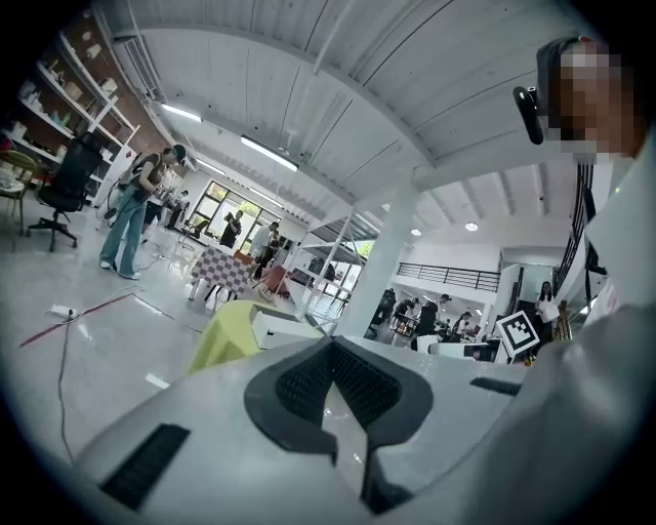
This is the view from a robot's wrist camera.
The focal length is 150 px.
Q: Checking: how far is point column 274, row 148 from my camera right now (m)?
A: approximately 2.6 metres
Q: depth of point column 378, row 136
Use m.
A: approximately 1.7 metres
Q: camera to point column 213, row 275 distance pls
Use m.
A: approximately 1.7 metres
Q: camera to point column 199, row 178 distance pls
Use m.
A: approximately 4.5 metres
Q: Please identify which of point column 231, row 202 and point column 206, row 260 is nearest the camera.
A: point column 206, row 260
